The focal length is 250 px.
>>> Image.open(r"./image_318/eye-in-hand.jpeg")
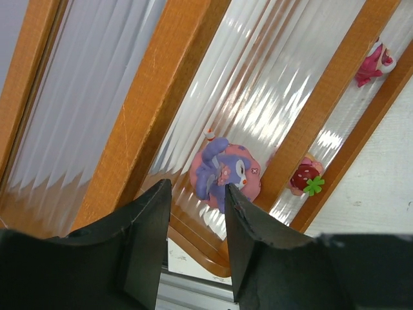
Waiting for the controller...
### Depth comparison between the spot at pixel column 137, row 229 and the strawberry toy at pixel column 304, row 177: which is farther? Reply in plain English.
The strawberry toy at pixel column 304, row 177, I'd say.

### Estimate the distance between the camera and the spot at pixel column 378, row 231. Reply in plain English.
Maybe 12.1 inches.

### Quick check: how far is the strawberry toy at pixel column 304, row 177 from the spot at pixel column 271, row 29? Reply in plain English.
Around 8.7 inches.

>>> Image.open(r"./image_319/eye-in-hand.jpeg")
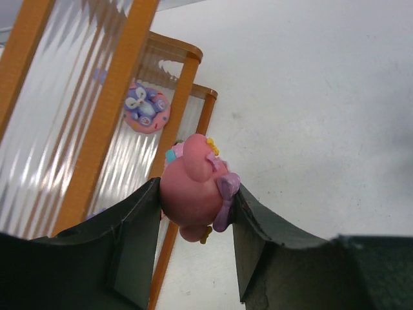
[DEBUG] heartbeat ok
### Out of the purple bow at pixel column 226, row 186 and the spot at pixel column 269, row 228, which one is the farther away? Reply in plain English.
Farther: the purple bow at pixel column 226, row 186

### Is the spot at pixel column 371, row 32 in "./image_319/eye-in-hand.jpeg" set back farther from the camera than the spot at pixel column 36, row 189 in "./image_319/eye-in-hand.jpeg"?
yes

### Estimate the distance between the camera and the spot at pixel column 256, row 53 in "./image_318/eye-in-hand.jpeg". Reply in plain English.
Somewhere near 14.5 inches.

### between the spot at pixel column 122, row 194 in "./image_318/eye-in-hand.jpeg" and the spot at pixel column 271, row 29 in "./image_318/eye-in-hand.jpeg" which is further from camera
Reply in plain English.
I think the spot at pixel column 271, row 29 in "./image_318/eye-in-hand.jpeg".

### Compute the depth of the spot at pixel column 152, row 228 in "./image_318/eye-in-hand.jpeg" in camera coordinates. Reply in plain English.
Close to 4.0 inches.

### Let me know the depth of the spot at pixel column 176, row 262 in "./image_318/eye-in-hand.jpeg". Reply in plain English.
I'd say 16.6 inches.

